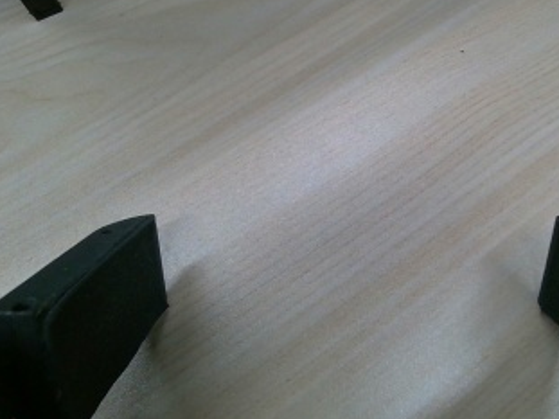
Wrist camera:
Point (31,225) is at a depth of 5.8 in.
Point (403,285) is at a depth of 4.9 in.
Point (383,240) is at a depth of 5.2 in.
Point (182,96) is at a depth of 6.7 in.
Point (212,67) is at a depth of 6.9 in.
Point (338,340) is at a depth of 4.7 in.
